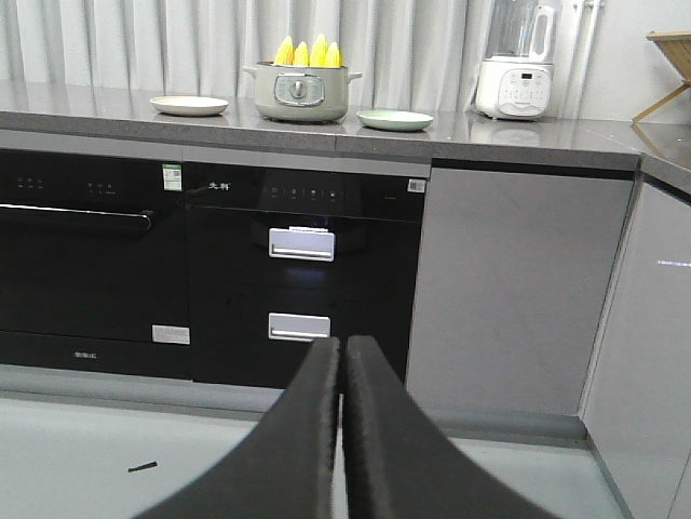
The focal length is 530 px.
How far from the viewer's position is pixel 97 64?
70.82 inches

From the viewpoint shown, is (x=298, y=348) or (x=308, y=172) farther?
(x=298, y=348)

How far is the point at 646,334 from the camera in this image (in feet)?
3.70

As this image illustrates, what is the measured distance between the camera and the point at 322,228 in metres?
1.30

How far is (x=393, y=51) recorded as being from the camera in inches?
68.00

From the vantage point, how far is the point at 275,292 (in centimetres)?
138.0

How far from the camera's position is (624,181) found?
1209mm

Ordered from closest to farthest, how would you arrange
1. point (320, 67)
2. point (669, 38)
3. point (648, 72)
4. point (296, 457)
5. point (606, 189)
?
point (296, 457) < point (606, 189) < point (320, 67) < point (669, 38) < point (648, 72)

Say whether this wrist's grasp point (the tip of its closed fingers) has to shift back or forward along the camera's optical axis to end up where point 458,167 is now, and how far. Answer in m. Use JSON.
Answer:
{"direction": "forward", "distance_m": 1.108}

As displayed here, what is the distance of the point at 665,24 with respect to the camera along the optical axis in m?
1.65

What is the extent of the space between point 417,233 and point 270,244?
36.5 cm

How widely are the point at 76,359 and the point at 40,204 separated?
0.45 meters

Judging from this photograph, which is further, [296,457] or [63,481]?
[63,481]

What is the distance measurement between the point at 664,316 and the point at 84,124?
1.33m

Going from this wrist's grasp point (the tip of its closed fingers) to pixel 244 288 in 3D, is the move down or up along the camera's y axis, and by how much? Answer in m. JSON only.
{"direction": "down", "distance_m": 0.086}

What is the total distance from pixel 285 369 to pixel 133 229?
0.54 metres

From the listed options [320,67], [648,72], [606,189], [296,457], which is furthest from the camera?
[648,72]

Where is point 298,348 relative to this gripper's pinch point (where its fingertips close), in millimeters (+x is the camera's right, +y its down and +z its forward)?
(-125, 253, 1317)

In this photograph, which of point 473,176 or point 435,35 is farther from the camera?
point 435,35

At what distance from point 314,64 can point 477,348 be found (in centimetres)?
89.1

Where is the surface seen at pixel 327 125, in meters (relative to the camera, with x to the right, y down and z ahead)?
(-0.045, -0.307, 1.395)

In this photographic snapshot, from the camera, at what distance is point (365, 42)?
5.644ft

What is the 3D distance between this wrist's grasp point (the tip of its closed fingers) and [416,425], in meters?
0.04

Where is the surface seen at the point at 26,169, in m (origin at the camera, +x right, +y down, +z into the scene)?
(-0.772, -0.181, 1.305)

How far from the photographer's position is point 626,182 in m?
1.21

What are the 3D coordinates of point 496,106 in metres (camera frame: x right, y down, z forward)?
(0.445, -0.405, 1.581)

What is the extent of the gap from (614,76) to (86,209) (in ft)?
5.29
